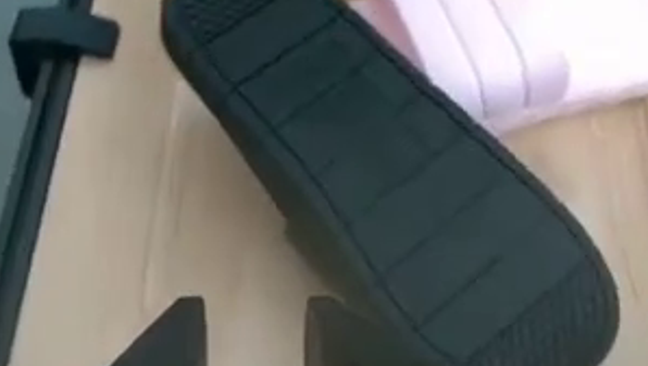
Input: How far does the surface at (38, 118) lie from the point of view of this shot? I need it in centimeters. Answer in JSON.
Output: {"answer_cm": 37.1}
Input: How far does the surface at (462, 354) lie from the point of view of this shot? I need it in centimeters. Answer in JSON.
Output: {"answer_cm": 30.5}
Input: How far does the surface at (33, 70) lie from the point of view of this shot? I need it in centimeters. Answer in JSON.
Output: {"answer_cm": 39.6}
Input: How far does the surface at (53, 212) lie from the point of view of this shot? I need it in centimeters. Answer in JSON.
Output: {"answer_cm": 34.5}
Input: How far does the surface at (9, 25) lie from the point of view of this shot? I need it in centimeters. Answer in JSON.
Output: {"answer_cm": 140.5}
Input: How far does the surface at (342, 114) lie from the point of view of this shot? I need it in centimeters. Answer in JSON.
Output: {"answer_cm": 32.0}
